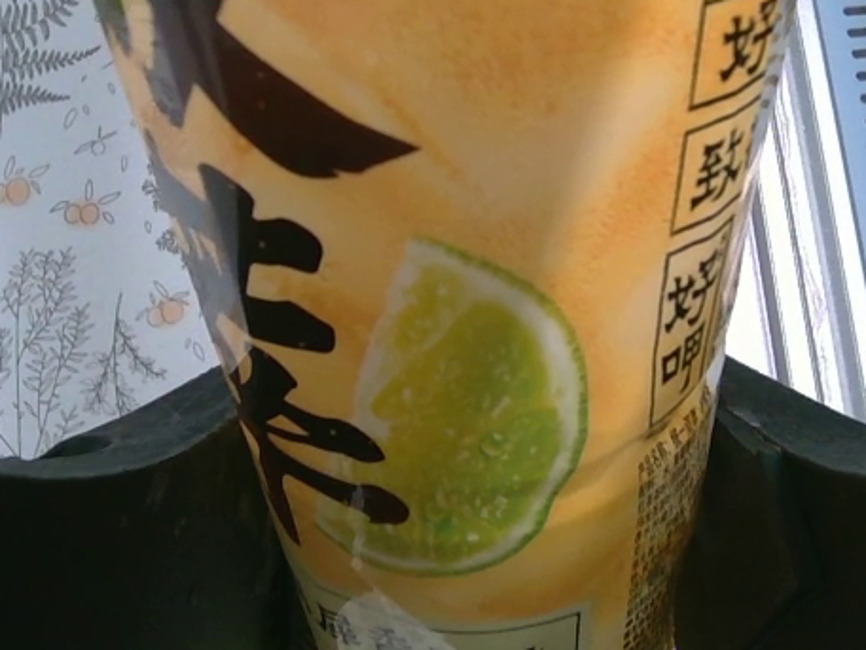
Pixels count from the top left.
The true width of the lime-slice at x=470, y=376 is two centimetres.
The depth of the lime-slice at x=470, y=376 is six centimetres.
